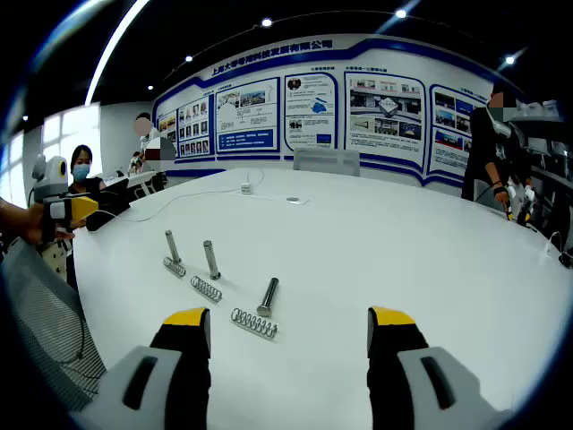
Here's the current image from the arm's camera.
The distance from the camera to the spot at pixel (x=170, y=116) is 9.7 ft.
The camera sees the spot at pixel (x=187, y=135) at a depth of 9.6 ft.
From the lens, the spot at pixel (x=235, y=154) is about 8.8 ft away.
